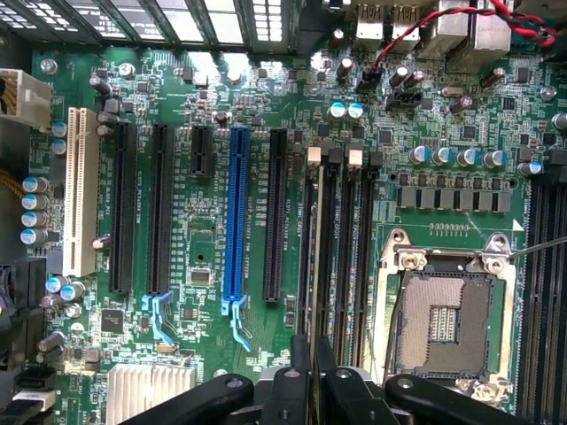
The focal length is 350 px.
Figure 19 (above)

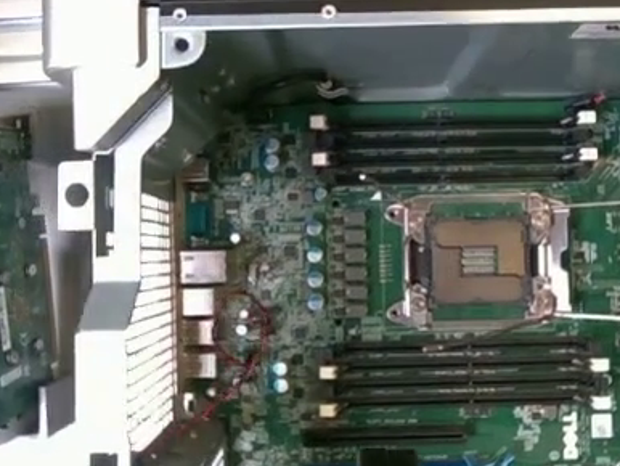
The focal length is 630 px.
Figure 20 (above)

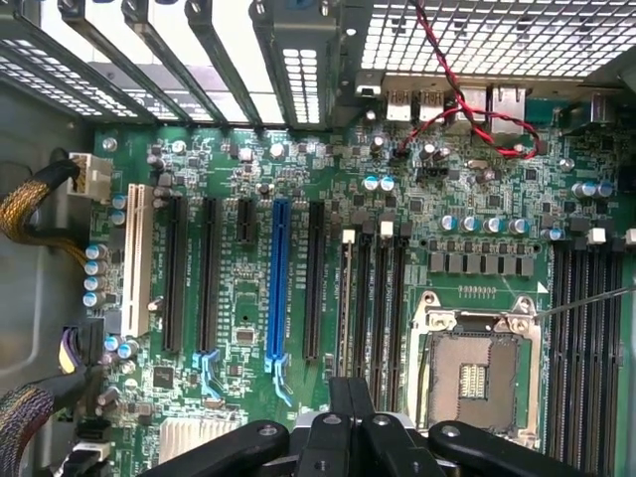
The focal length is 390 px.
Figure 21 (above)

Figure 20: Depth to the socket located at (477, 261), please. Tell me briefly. The socket located at (477, 261) has a depth from the camera of 0.354 m.
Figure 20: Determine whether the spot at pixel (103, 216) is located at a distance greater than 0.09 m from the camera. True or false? True.
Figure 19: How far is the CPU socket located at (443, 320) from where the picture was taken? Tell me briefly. The CPU socket located at (443, 320) lies at roughly 0.191 m from the camera.
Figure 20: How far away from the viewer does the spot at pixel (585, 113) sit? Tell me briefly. The spot at pixel (585, 113) is at a depth of 0.338 m.
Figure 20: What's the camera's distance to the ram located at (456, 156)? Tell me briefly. The range from the camera to the ram located at (456, 156) is 0.357 m.
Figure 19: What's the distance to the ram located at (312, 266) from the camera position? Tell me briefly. The ram located at (312, 266) has a depth from the camera of 0.190 m.
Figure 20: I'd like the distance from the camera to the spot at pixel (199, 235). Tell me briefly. The z-distance from the camera to the spot at pixel (199, 235) is 0.355 m.
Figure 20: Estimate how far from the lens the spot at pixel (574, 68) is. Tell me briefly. The depth of the spot at pixel (574, 68) is 0.298 m.
